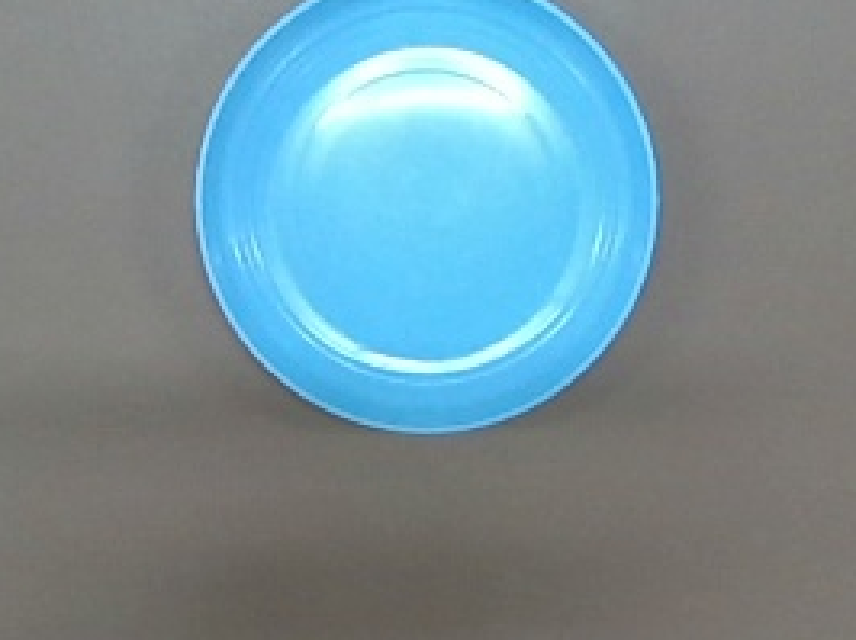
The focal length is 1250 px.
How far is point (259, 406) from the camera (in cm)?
56.7
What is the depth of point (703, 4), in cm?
54.2
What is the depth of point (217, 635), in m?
0.59
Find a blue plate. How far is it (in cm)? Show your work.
Location: (426, 184)
Endpoints: (197, 201), (658, 201)
Apparent size = 658 - 197 = 461 px
Actual size ≈ 19.7 cm
Depth = focal length × actual size / apparent size = 1250 × 19.7 / 461 = 53.4 cm
